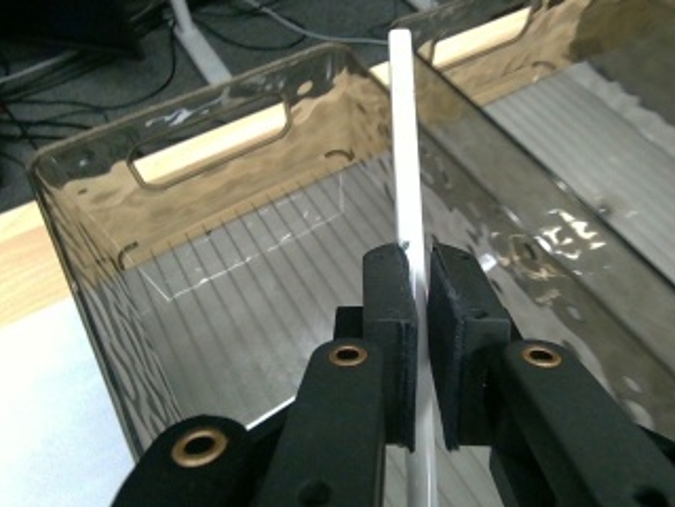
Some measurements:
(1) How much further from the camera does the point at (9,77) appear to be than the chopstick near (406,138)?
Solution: 1289 millimetres
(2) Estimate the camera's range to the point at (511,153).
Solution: 199 millimetres
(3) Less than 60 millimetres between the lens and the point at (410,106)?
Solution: no
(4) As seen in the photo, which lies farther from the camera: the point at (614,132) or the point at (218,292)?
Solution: the point at (614,132)
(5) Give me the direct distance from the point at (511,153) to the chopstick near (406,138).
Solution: 96 millimetres
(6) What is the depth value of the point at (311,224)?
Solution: 265 millimetres
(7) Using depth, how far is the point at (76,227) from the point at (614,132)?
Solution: 325 millimetres
